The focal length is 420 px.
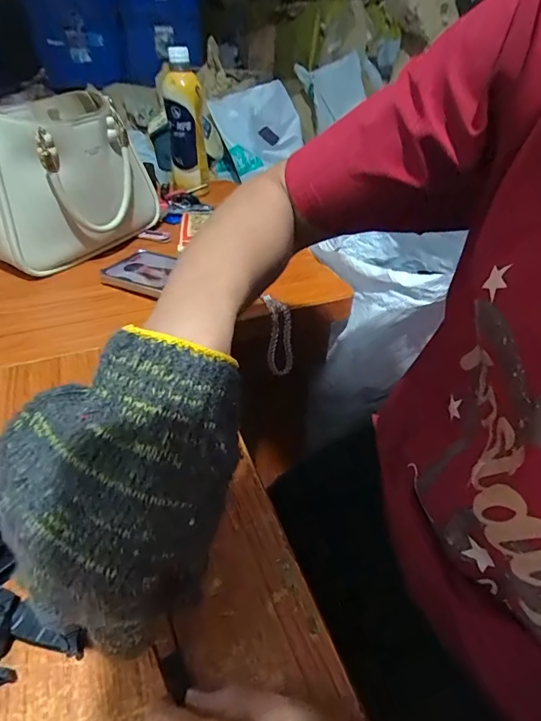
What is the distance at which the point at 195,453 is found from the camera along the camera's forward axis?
0.16m

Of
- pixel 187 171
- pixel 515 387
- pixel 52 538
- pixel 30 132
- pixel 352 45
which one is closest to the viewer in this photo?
pixel 52 538

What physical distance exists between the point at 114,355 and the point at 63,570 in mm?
79

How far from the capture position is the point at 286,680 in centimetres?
20.9

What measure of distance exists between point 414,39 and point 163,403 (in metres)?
2.52

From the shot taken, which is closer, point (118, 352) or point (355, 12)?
point (118, 352)

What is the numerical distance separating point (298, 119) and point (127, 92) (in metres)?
0.67

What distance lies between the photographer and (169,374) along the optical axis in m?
0.16

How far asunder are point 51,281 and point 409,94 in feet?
1.45

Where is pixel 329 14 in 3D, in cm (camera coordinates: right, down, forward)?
(31.1, -183.1, 222.9)

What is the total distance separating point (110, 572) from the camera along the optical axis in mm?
139

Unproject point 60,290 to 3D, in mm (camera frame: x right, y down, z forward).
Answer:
(-245, -81, 489)

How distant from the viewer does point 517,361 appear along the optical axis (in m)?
0.19

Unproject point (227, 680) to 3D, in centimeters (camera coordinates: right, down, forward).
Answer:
(-2.1, 15.8, 20.7)

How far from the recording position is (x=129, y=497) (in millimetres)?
146

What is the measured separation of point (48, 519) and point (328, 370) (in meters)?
0.47

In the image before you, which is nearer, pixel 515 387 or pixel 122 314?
pixel 515 387

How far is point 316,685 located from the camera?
20.8cm

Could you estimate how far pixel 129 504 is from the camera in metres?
0.14

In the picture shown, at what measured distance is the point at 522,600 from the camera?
199 mm

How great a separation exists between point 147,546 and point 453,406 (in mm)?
235

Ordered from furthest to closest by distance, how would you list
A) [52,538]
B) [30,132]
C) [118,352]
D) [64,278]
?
[64,278] → [30,132] → [118,352] → [52,538]

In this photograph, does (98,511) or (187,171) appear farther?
(187,171)
